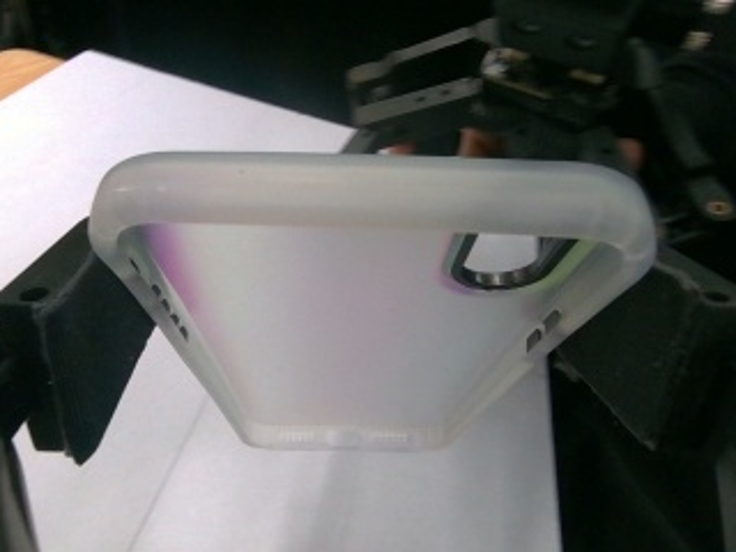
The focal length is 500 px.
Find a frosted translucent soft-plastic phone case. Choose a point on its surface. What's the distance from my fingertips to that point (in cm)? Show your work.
Where the fingertips would meet: at (337, 254), depth ≈ 10.8 cm
Frosted translucent soft-plastic phone case: at (279, 251), depth ≈ 7.7 cm
Forward = object depth − fingertip depth = 7.7 − 10.8 = -3.1 cm
Right of the fingertips ≈ -1.0 cm
Down from the fingertips ≈ 0.1 cm
Distance = √(forward² + right² + down²) = √((-3.1)² + (-1.0)² + 0.1²) = 3.3 cm
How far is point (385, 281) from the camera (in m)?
0.083
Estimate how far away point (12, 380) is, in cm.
7.1
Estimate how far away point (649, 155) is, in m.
0.188
